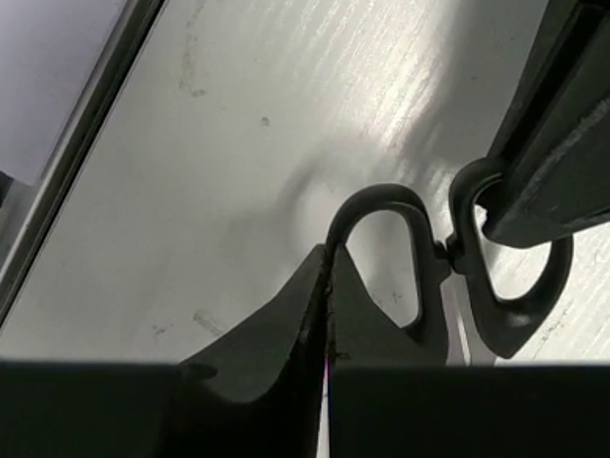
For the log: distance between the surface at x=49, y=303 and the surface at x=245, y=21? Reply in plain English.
The distance is about 4.2in.
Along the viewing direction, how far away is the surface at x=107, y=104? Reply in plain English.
7.3in, roughly.
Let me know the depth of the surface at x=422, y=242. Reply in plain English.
About 5.9in from the camera.
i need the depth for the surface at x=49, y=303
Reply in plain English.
It's about 8.0in away.
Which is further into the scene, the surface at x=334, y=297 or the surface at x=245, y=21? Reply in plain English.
The surface at x=245, y=21 is deeper.
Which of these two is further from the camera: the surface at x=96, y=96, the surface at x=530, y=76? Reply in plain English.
Probably the surface at x=96, y=96.
